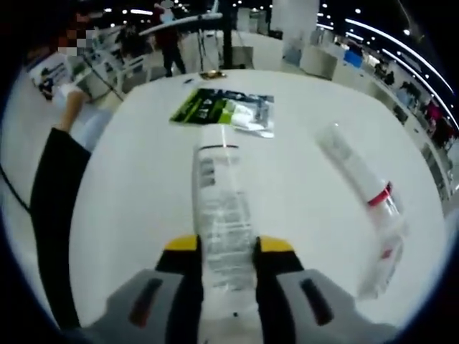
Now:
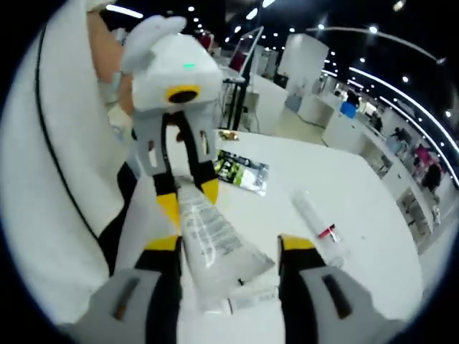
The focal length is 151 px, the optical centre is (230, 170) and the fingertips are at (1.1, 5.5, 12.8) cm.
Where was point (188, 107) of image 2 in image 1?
out of view
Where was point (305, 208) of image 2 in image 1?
[345, 156]
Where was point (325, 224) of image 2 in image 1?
[380, 182]
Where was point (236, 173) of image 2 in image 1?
[222, 111]
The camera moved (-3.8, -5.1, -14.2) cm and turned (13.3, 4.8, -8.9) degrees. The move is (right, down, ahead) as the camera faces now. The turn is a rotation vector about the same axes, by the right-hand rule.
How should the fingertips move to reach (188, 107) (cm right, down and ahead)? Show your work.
Match in image 1: out of view, so can't triangulate
Depth by eye: about 13.9 cm
Right of the camera: about -4.3 cm
Down from the camera: about -6.3 cm
From the fingertips = (right, down, depth) - fingertips = (-4.3, -6.3, 13.9) - (1.1, 5.5, 12.8) = (-5.4, -11.8, 1.1) cm
Between the fingers? no
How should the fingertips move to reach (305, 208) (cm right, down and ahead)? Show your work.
Match in image 1: (345, 156)
Lens distortion: too large to triangulate
Depth by eye: about 31.3 cm
Right of the camera: about 17.6 cm
Down from the camera: about 9.1 cm
From the fingertips = (right, down, depth) - fingertips = (17.6, 9.1, 31.3) - (1.1, 5.5, 12.8) = (16.5, 3.6, 18.5) cm
Between the fingers? no
